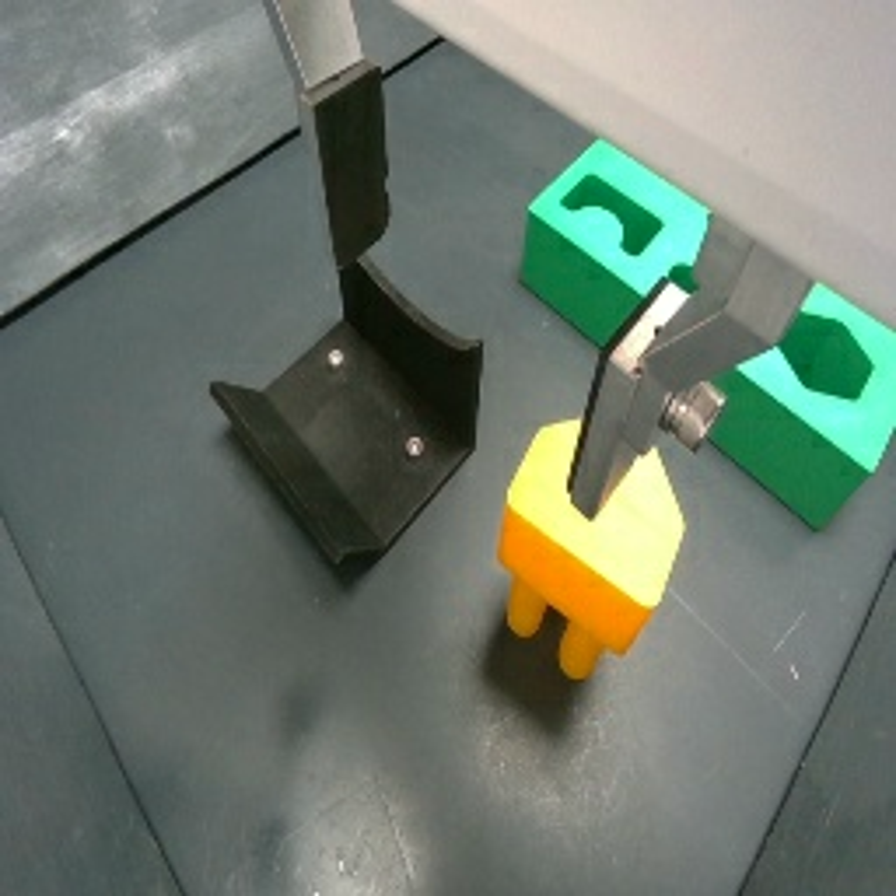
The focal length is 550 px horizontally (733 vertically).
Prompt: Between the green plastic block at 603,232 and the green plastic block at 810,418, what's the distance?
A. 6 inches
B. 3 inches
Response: A

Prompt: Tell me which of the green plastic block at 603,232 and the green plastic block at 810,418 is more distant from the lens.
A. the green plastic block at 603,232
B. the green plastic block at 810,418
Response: A

